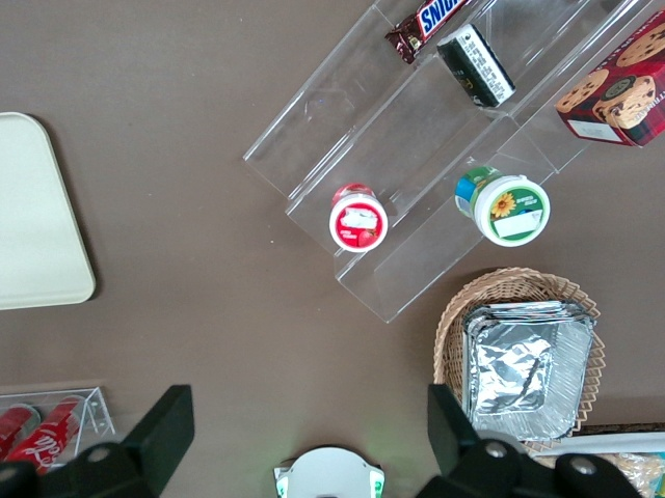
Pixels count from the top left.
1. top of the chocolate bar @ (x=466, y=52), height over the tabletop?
14.6 cm
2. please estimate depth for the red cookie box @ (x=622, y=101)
28.4 cm
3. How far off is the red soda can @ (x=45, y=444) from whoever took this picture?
55.1 cm
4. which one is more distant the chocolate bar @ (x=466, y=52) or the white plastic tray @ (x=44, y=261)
The white plastic tray
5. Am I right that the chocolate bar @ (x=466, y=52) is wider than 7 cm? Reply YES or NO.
NO
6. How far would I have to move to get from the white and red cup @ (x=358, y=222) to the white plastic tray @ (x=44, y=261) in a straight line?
48.4 cm
